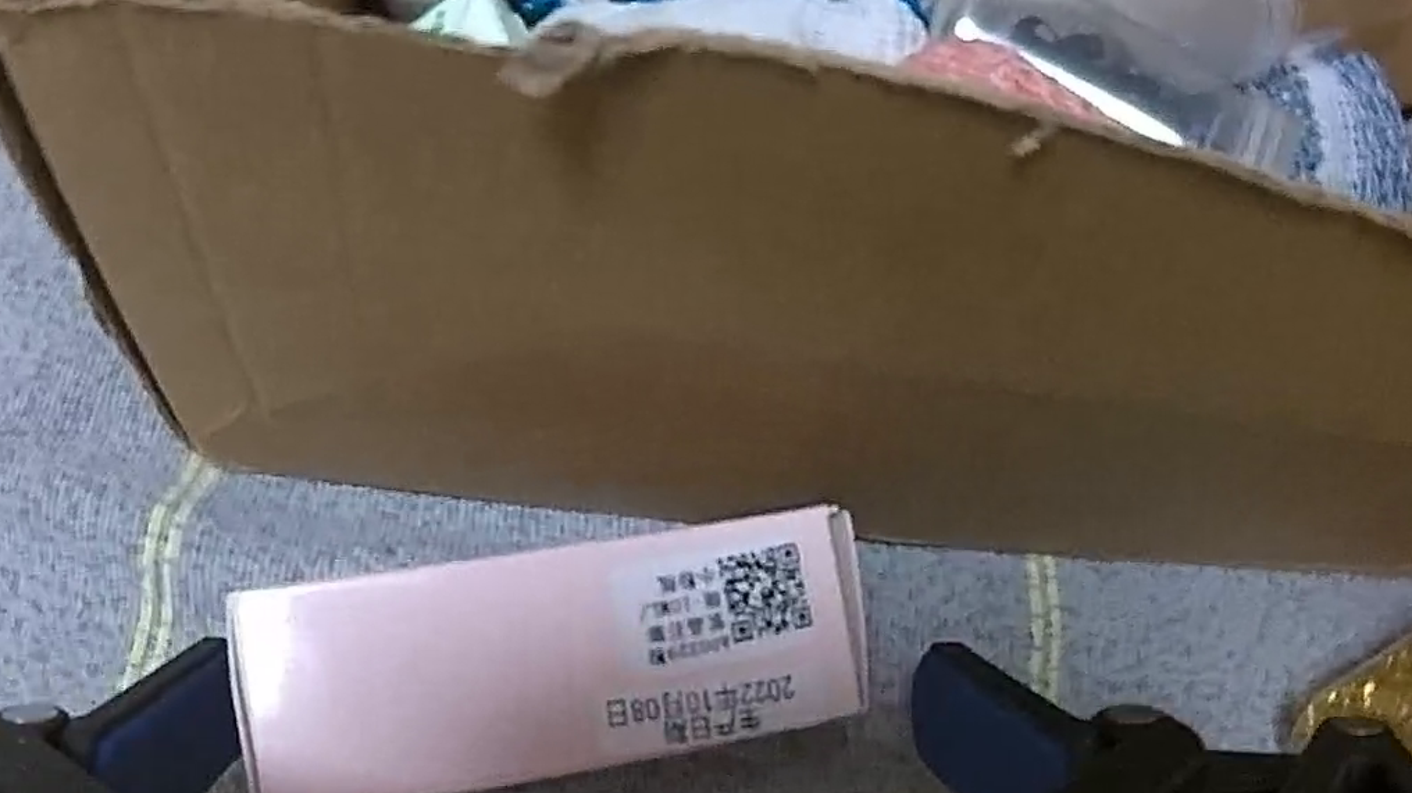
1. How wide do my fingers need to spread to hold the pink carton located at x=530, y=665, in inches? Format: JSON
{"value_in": 1.1}
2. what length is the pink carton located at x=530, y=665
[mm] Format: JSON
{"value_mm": 78}
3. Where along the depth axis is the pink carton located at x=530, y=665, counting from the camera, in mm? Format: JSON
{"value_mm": 119}
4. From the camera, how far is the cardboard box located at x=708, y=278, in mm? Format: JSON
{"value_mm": 105}
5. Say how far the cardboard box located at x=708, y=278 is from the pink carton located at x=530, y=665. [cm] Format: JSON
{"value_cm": 5.0}
